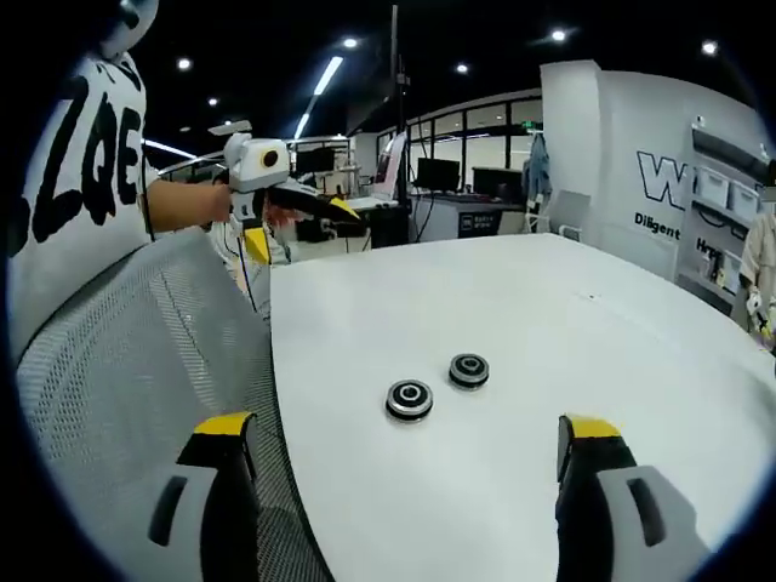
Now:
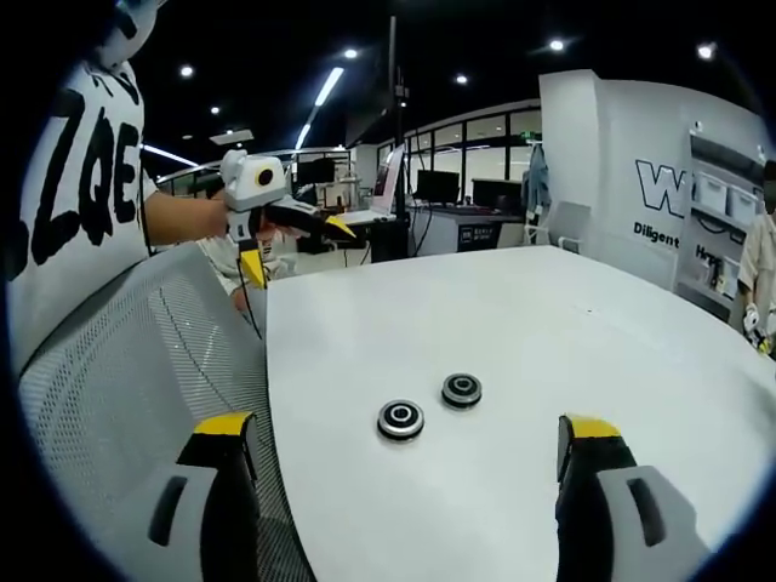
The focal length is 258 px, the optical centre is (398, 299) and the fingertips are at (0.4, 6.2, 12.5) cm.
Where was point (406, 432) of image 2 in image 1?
[415, 412]
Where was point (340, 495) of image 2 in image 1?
[349, 476]
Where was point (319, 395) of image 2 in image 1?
[326, 378]
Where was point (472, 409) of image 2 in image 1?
[479, 389]
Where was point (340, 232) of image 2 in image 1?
[344, 213]
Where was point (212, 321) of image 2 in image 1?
[215, 306]
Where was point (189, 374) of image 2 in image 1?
[193, 357]
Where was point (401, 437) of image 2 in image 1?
[409, 417]
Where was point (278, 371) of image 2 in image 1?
[283, 355]
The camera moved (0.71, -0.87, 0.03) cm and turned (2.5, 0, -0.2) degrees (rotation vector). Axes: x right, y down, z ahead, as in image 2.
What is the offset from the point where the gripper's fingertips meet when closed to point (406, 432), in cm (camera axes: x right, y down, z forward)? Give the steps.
Same point in image 1: (415, 412)
Lens distortion: small
With the camera's turn undone = (415, 412) rotated by (-2.5, 0, 0.2) degrees = (415, 426)
Shift in x = 415 - 406 = 9 px, too small to triangulate
Depth ~ 20.7 cm
Right of the camera ~ 0.7 cm
Down from the camera ~ 11.8 cm
From the fingertips = (right, down, depth) - fingertips = (0.7, 11.8, 20.7) - (0.4, 6.2, 12.5) = (0.3, 5.6, 8.2) cm
Would the fingertips close on that exact spot? no
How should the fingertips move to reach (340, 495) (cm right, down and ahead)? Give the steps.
Same point in image 1: (349, 476)
Lens distortion: too large to triangulate
Depth ~ 15.8 cm
Right of the camera ~ -4.7 cm
Down from the camera ~ 15.6 cm
From the fingertips = (right, down, depth) - fingertips = (-4.7, 15.6, 15.8) - (0.4, 6.2, 12.5) = (-5.1, 9.4, 3.3) cm
Would the fingertips close on that exact spot? no
